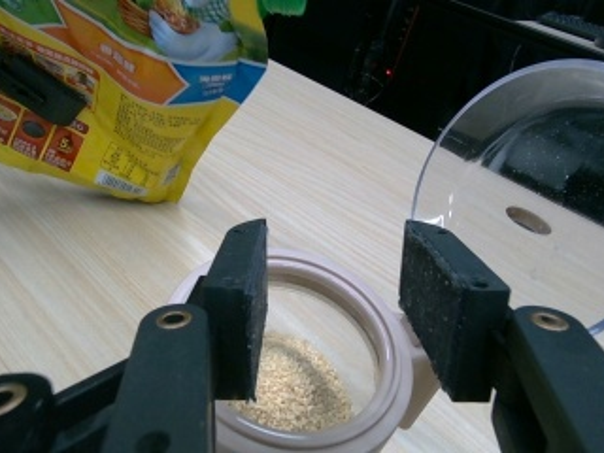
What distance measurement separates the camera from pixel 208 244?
28.7 cm

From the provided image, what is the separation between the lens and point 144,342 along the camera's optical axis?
6.3 cm

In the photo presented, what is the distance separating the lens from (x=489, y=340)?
0.07 m

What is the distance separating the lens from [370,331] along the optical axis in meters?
0.14

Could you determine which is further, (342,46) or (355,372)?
(342,46)

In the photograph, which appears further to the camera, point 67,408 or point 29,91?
point 29,91

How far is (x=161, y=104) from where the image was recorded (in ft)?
0.77

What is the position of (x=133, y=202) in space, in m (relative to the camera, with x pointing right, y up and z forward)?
(-0.126, 0.017, 0.303)

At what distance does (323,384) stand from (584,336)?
114 mm

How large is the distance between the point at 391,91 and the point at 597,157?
6.913 ft

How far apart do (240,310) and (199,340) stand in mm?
11

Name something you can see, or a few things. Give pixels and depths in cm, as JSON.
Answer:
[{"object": "lid", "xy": [559, 178], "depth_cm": 12.7}]

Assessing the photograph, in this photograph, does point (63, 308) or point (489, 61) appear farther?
point (489, 61)

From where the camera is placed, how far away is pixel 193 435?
4.8cm

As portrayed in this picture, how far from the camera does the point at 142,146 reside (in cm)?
25.8

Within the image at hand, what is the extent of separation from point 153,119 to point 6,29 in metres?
0.08

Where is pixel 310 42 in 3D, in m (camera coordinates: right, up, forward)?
(0.038, 0.834, 1.855)

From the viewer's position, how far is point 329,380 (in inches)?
6.61
